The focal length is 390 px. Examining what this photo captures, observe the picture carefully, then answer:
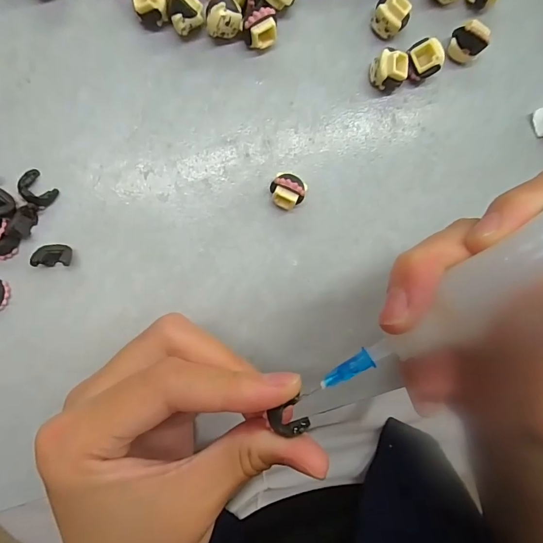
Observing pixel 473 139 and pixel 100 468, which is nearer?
pixel 100 468

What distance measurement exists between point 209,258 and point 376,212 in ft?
0.281

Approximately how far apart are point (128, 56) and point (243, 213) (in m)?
0.088

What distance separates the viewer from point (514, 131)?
199 mm

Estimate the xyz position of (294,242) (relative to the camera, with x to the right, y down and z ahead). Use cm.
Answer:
(1.1, -1.4, 19.1)

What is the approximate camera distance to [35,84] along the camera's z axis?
0.174 metres

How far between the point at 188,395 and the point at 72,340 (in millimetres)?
89

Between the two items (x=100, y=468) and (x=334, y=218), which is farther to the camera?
(x=334, y=218)

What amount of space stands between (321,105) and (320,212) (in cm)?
5.2

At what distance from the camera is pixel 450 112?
0.196 metres

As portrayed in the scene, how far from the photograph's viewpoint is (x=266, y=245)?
190mm

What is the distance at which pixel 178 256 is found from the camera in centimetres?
18.5

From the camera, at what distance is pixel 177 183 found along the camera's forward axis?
0.183 metres

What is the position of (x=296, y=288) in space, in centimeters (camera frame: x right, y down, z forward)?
(1.2, 0.8, 19.1)

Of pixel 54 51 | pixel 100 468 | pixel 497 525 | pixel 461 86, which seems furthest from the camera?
pixel 497 525

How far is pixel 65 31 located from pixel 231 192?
101 mm

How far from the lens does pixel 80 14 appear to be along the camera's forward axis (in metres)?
0.174

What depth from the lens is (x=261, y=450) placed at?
5.07 inches

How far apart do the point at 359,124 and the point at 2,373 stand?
20.6cm

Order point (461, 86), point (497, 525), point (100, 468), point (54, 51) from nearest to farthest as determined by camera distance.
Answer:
point (100, 468), point (54, 51), point (461, 86), point (497, 525)

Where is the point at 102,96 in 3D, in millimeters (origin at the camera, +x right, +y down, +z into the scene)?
(-77, -80, 178)

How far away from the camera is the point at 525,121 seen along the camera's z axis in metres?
0.199
